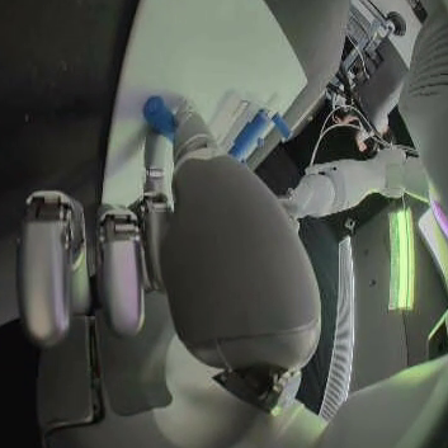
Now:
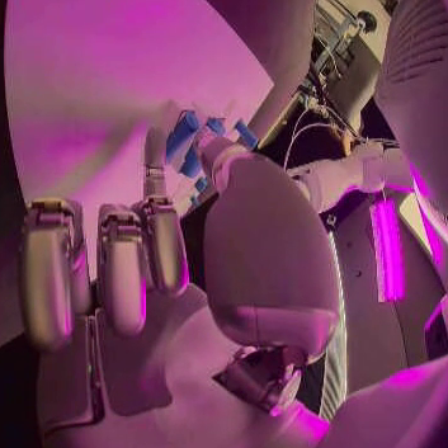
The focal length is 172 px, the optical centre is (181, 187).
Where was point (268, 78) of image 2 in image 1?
[303, 75]
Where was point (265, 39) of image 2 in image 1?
[306, 42]
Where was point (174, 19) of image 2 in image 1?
[247, 24]
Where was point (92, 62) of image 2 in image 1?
[188, 50]
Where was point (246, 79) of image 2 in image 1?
[287, 76]
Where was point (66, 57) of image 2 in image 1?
[172, 41]
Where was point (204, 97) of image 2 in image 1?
[255, 89]
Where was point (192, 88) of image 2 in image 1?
[248, 80]
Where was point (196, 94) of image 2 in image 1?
[249, 86]
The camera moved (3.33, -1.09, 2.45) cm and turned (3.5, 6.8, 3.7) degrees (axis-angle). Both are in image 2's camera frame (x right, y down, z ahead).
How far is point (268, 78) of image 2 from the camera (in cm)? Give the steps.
In image 1: (303, 75)
Lens distortion: too large to triangulate
Estimated depth ≈ 24.9 cm
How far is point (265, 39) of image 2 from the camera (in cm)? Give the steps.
In image 1: (306, 42)
Lens distortion: too large to triangulate
Estimated depth ≈ 16.4 cm
